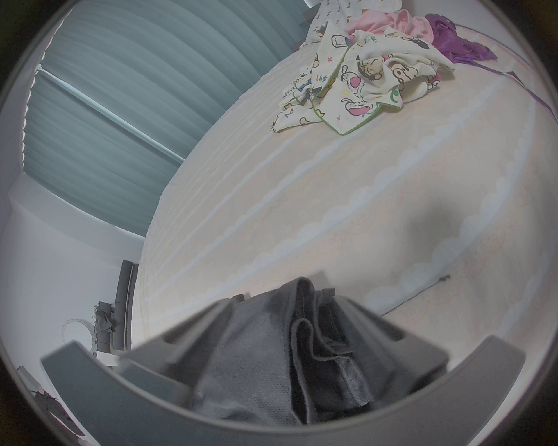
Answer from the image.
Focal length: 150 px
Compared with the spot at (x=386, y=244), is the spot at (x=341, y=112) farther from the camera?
yes
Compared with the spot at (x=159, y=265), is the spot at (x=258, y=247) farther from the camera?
no
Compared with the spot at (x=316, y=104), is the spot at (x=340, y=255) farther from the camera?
no
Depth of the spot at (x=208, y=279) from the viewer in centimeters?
21.1 centimeters
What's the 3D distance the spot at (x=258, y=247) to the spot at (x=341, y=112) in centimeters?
20.4 centimeters
